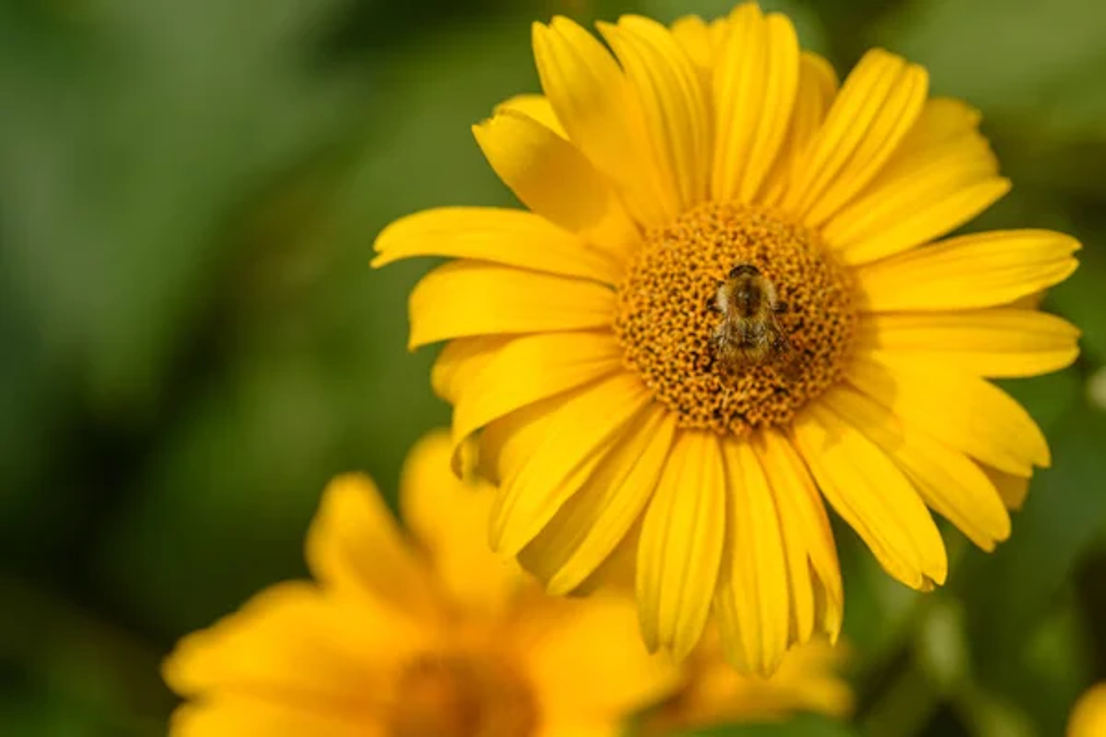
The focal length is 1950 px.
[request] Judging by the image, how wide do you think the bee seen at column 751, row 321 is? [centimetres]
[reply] My estimate is 0.7 centimetres.
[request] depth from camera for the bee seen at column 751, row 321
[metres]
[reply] I'd estimate 0.192 metres.
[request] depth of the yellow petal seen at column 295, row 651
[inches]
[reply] That's 9.8 inches.
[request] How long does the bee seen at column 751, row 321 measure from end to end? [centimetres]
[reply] Maybe 1.0 centimetres.
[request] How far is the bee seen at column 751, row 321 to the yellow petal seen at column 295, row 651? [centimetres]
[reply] Roughly 8.6 centimetres.
